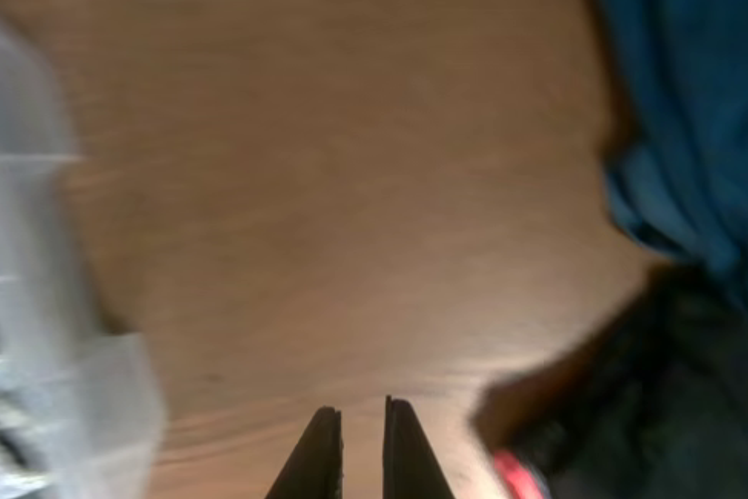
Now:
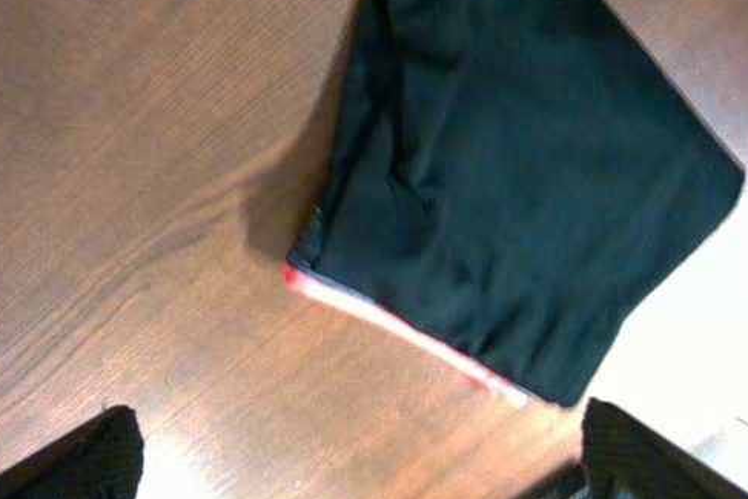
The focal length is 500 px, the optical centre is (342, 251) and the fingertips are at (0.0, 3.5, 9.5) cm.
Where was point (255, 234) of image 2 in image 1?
[483, 414]
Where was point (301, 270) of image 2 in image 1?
[525, 468]
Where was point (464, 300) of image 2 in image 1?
out of view
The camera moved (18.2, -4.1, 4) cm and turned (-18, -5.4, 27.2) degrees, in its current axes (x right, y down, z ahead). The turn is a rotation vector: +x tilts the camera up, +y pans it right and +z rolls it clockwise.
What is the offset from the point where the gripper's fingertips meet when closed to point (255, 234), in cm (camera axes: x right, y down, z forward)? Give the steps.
In image 1: (483, 414)
Lens distortion: small
Corrected for the turn = (483, 414) rotated by (18, 5.4, -27.2) degrees = (552, 167)
Disparity in x = 552 - 255 = 297 px
Pixels from centre = 552 - 342 = 210 px
Depth = (focal length × move right - pixels from centre × move ahead) / disparity = (500 × 18.2 - 210 × 4) / 297 = (9100 - 840) / 297 = 8260 / 297 = 27.8 cm
Right of the camera = (x - centre x) × depth / focal length = (255 - 342) × 27.8 / 500 = -4.8 cm
Down from the camera = (y - centre y) × depth / focal length = (234 - 251) × 27.8 / 500 = -0.9 cm
Offset = (right, down, depth) - fingertips = (-4.8, -0.9, 27.8) - (0.0, 3.5, 9.5) = (-4.8, -4.4, 18.3) cm
Between the fingers? no
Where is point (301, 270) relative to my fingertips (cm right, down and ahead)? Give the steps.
In image 1: (525, 468)
Lens distortion: small
Corrected for the turn = (525, 468) rotated by (18, 5.4, -27.2) degrees = (611, 195)
Disparity in x = 611 - 301 = 310 px
Pixels from centre = 611 - 342 = 269 px
Depth = (focal length × move right - pixels from centre × move ahead) / disparity = (500 × 18.2 - 269 × 4) / 310 = (9100 - 1076) / 310 = 8024 / 310 = 25.9 cm
Right of the camera = (x - centre x) × depth / focal length = (301 - 342) × 25.9 / 500 = -2.1 cm
Down from the camera = (y - centre y) × depth / focal length = (270 - 251) × 25.9 / 500 = 1.0 cm
Offset = (right, down, depth) - fingertips = (-2.1, 1.0, 25.9) - (0.0, 3.5, 9.5) = (-2.1, -2.5, 16.4) cm
Between the fingers? no
